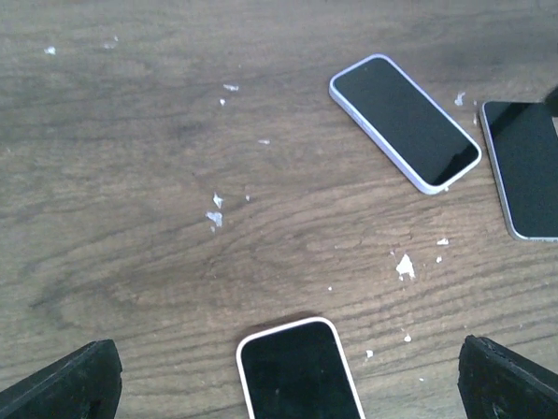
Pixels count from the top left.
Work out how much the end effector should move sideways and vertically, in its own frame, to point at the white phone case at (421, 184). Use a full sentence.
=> The alignment correction needed for the white phone case at (421, 184) in the gripper frame is 118 millimeters to the right and 30 millimeters down.
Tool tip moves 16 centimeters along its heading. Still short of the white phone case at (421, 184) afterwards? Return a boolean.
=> True
